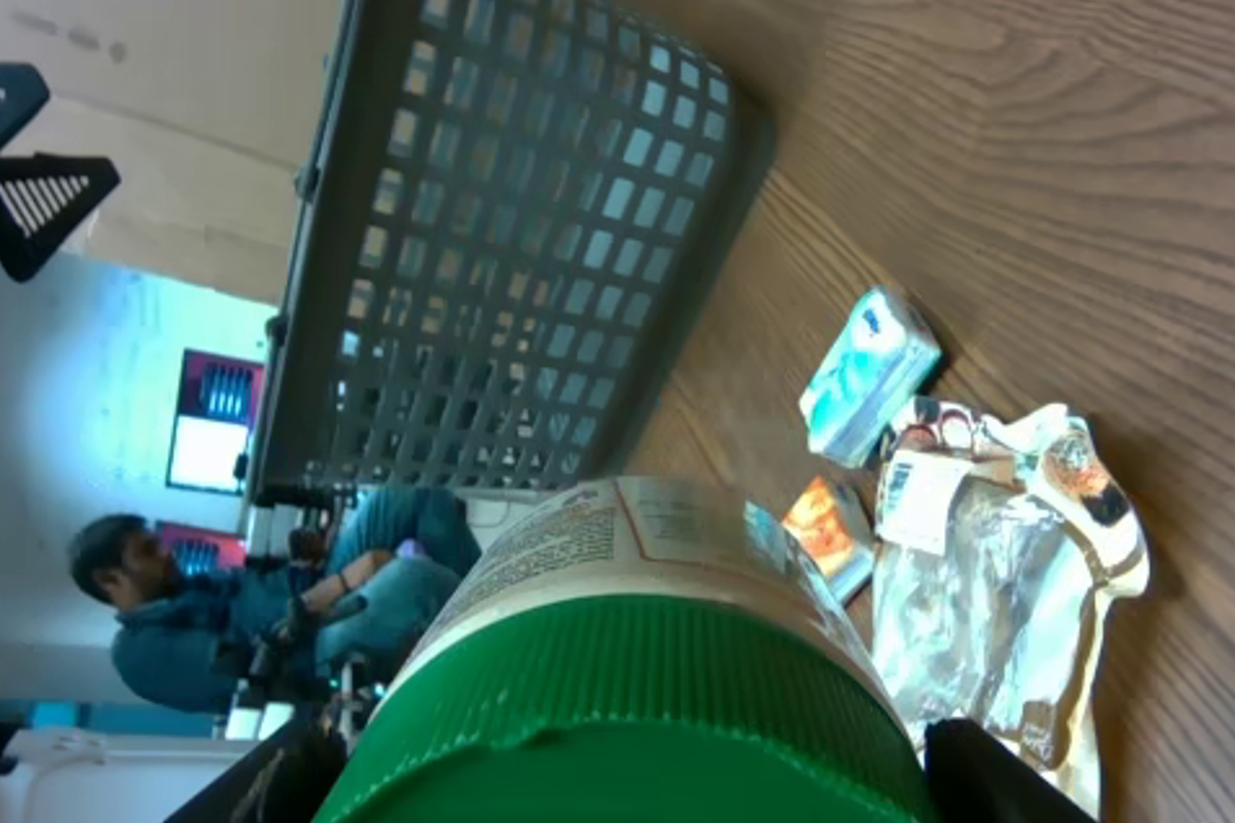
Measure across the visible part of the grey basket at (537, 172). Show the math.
Real size ≈ 27.3 cm
Opposite edges: (300, 223), (703, 297)
Size in the image = √((703 − 300)² + (297 − 223)²) = 410 px
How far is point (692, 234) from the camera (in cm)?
57.6
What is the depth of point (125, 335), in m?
3.49
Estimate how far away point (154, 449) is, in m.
3.61
